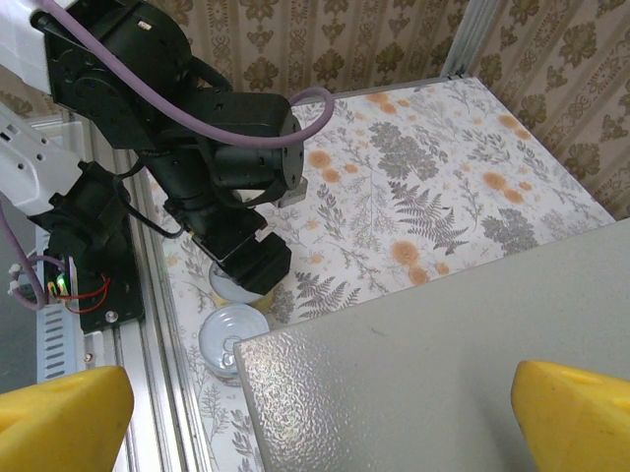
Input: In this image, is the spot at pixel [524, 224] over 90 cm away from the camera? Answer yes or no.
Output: No
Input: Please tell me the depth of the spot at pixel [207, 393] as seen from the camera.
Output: About 42.6 cm
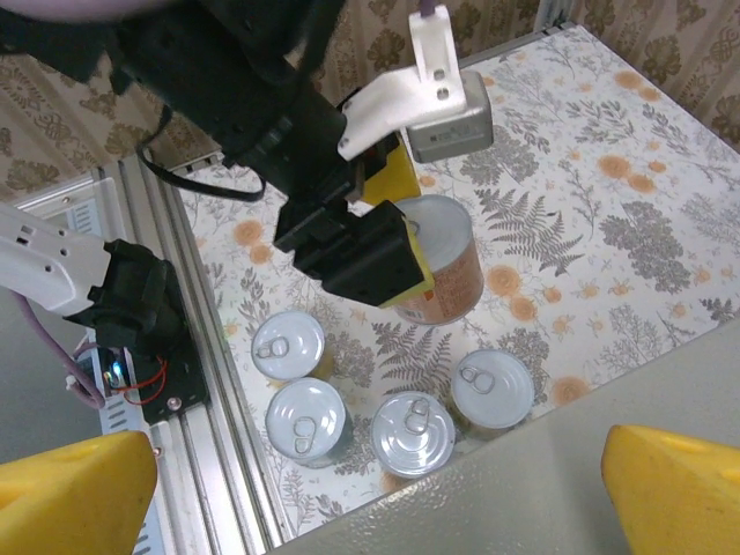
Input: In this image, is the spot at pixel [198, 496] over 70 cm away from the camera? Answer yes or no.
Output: No
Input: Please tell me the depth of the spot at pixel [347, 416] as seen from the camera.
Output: About 42.1 cm
